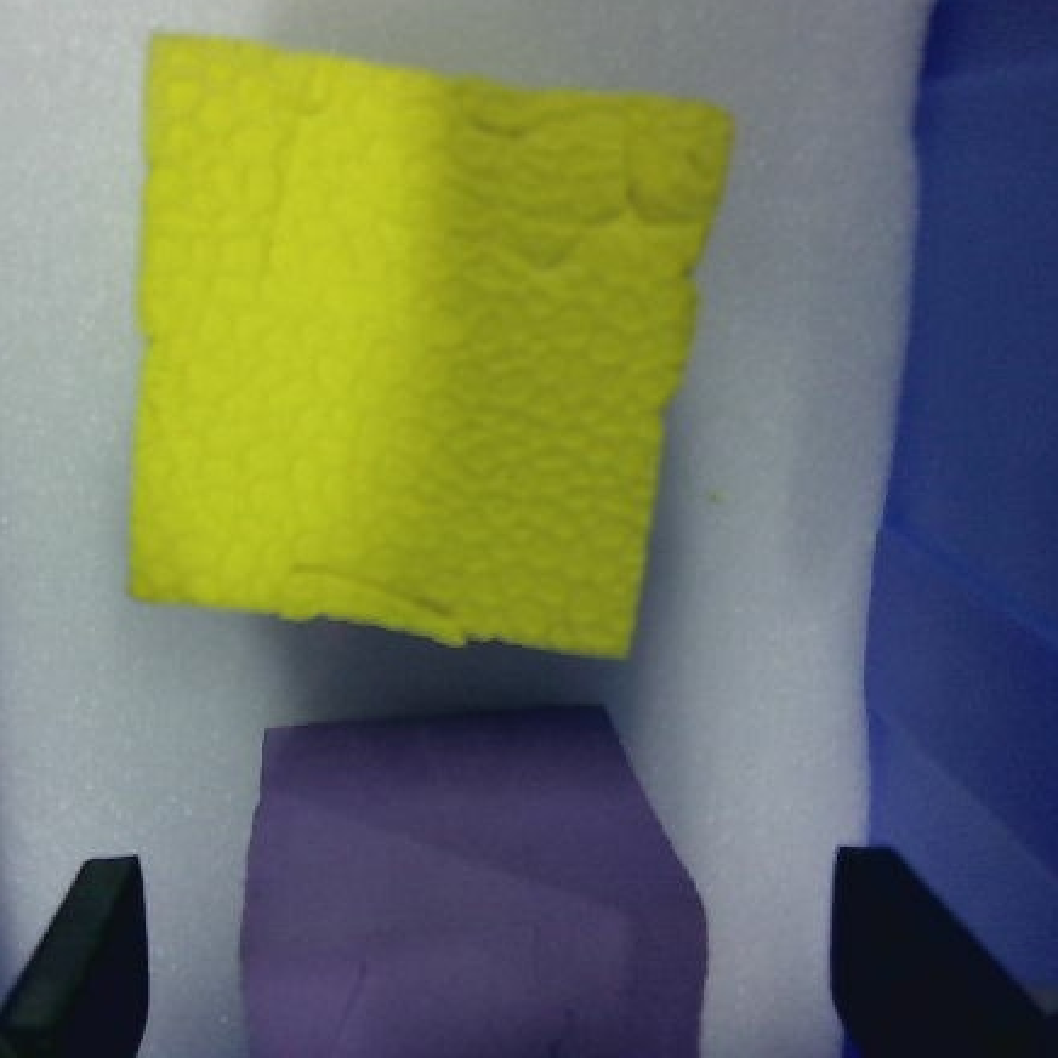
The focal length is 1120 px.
To fit around the yellow block @ x=425, y=377, the fingers should spread 56 millimetres.
The camera is separated from the purple block @ x=462, y=855 by 152 millimetres.
